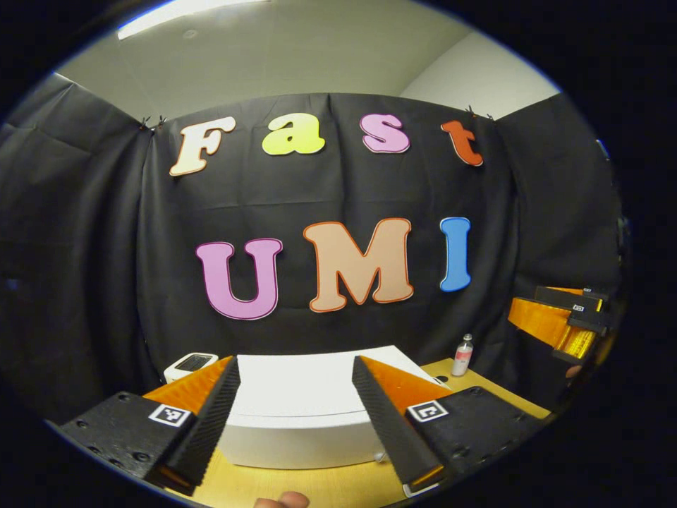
Along the camera's viewing axis, the spot at (132, 383) is 42 centimetres out.
The vector from the spot at (473, 174) to the spot at (132, 383) has a length of 160 centimetres.
Measured from the camera, the spot at (426, 281) is 71 centimetres away.
Along the camera's viewing axis, the spot at (297, 116) is 69 centimetres out.
distance from the spot at (238, 161) to the spot at (131, 387) is roughly 105 centimetres
Comparing the spot at (139, 243) and the spot at (473, 174), the more distant object is the spot at (473, 174).
In camera coordinates, the spot at (238, 161) has a depth of 66 centimetres.
